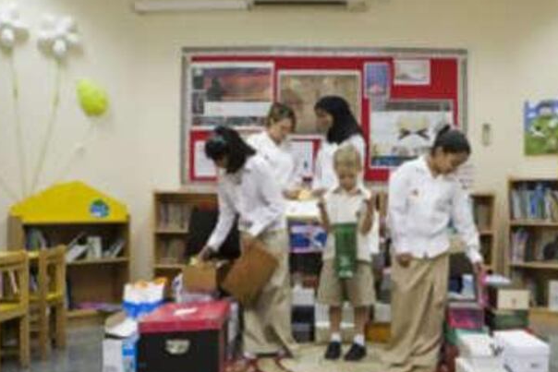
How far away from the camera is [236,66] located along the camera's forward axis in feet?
20.0

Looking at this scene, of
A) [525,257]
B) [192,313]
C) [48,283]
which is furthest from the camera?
[525,257]

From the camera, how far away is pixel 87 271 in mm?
5817

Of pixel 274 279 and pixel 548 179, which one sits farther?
pixel 548 179

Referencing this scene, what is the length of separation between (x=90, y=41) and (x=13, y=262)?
2.58 meters

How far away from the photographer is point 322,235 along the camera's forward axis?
513cm

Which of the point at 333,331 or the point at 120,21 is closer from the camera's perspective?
the point at 333,331

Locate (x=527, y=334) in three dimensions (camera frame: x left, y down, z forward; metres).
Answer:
(-1.39, 0.83, 3.58)

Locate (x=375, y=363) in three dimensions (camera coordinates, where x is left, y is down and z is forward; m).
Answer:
(-0.57, 1.04, 3.82)

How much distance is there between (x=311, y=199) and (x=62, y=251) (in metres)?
1.77

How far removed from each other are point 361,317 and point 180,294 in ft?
3.81

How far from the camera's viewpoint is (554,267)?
5.39 metres

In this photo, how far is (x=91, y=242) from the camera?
5.57 meters

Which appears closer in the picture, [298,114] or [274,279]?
[274,279]

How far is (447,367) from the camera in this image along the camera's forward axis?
377 cm

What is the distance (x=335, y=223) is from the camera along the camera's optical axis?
393 cm

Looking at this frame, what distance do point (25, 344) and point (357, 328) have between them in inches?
79.1

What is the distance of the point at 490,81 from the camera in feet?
19.7

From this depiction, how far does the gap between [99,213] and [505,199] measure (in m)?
3.55

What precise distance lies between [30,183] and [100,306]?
1.17m

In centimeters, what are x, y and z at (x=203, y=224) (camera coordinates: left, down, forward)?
(62, 32, 542)

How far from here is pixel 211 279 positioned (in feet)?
13.7

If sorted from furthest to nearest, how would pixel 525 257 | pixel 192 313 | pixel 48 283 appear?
pixel 525 257, pixel 48 283, pixel 192 313
